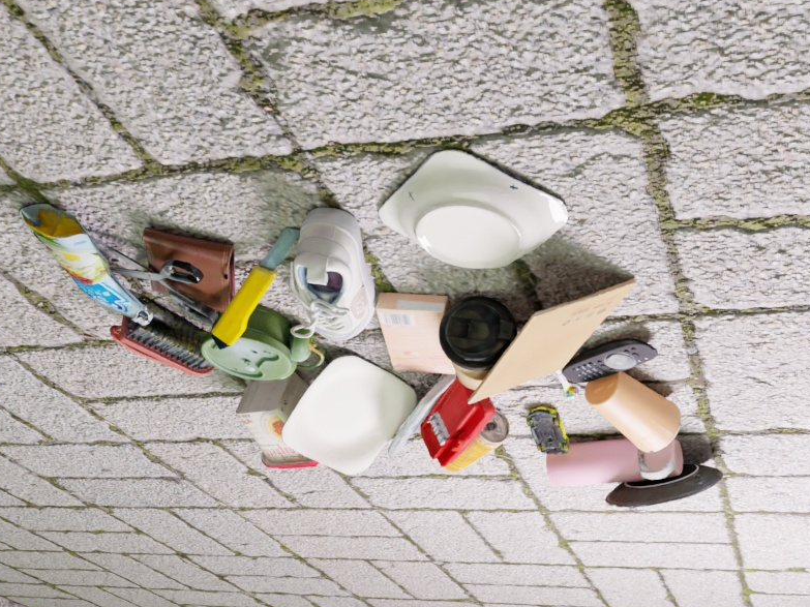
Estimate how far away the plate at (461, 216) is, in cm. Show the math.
Opposite edges: (405, 179), (539, 246)
Physical size across the view ≈ 15.3 cm
Size in pixels = √((539 - 405)² + (246 - 179)²) = 150 px
Focal length ≈ 950 px
Depth = focal length × physical size / size in pixels = 950 × 15.3 / 150 = 96.9 cm
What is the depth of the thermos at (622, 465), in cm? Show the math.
Opposite edges: (545, 466), (682, 454)
Physical size across the view ≈ 20.5 cm
Size in pixels = √((682 - 545)² + (466 - 454)²) = 138 px
Depth = focal length × physical size / size in pixels = 950 × 20.5 / 138 = 141.1 cm
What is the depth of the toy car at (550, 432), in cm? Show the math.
Opposite edges: (538, 405), (557, 454)
Physical size across the view ≈ 7.7 cm
Size in pixels = √((557 - 538)² + (454 - 405)²) = 53 px
Depth = focal length × physical size / size in pixels = 950 × 7.7 / 53 = 138.0 cm
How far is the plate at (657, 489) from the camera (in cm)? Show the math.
Opposite edges: (607, 503), (719, 470)
Physical size across the view ≈ 17.5 cm
Size in pixels = √((719 - 607)² + (503 - 470)²) = 117 px
Depth = focal length × physical size / size in pixels = 950 × 17.5 / 117 = 142.1 cm
